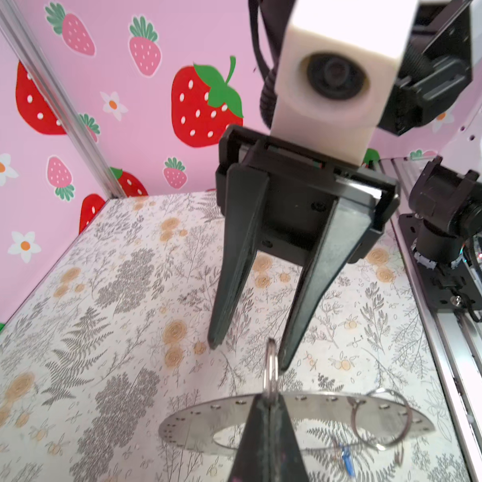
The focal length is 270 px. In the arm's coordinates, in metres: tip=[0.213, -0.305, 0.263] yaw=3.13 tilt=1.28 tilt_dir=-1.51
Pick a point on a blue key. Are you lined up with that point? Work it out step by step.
Blue key: at (346, 457)
Spot straight below the gripper: below the image
Offset right in the image ≈ 0.033 m
Offset up in the image ≈ 0.034 m
Image right, in the arm's axes = (cos(yaw), sin(yaw)) = (cos(3.13), sin(3.13)) = (-1.000, 0.012)
Image up, in the arm's axes = (-sin(yaw), cos(yaw)) = (-0.012, -1.000)
Move = offset right × image right + offset up × image up = 0.033 × (-1.000, 0.012) + 0.034 × (-0.012, -1.000) = (-0.033, -0.034) m
Goal = tip + move = (0.213, -0.305) + (-0.033, -0.034) = (0.180, -0.339) m
Length of the move = √((-0.033)² + (-0.034)²) = 0.047 m
Lined up (within 0.02 m)? 0.047 ≥ 0.02, so no
